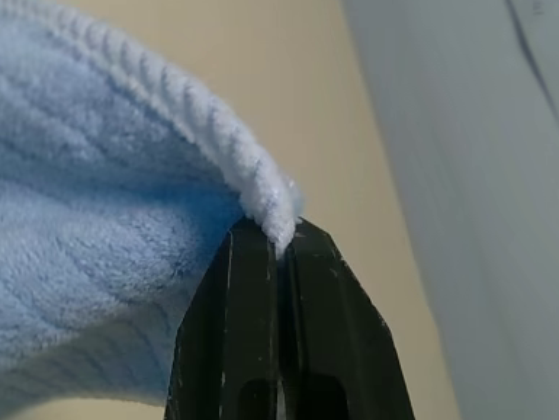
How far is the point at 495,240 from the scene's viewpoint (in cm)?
116.0

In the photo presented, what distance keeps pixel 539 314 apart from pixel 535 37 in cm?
54.8

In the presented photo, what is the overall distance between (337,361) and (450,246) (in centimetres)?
115.0

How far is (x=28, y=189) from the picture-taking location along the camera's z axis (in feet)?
0.458

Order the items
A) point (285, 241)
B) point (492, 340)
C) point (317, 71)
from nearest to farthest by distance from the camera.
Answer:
point (285, 241) → point (317, 71) → point (492, 340)

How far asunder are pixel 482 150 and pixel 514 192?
10.3cm

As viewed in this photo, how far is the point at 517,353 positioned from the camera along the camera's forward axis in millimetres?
1124

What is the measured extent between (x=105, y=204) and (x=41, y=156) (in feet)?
0.066

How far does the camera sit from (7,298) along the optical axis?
12.6cm

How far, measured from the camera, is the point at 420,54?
4.200 feet

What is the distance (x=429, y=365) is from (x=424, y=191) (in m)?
0.420

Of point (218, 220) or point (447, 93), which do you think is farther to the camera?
point (447, 93)

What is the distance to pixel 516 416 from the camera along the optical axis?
1113mm

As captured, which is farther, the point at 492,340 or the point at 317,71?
the point at 492,340

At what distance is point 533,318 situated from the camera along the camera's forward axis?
1119 mm

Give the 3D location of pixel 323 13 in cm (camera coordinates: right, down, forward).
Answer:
(7.2, -32.9, 95.5)

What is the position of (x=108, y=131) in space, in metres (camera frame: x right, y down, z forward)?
(-0.039, -0.018, 0.127)

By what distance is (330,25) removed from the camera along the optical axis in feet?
3.184

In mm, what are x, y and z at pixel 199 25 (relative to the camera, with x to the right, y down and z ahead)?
(-80, -186, 562)

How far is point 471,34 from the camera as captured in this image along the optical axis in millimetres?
1240

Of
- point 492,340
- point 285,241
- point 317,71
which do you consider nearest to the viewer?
point 285,241

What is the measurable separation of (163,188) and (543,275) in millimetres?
1121

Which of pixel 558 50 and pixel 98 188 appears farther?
pixel 558 50
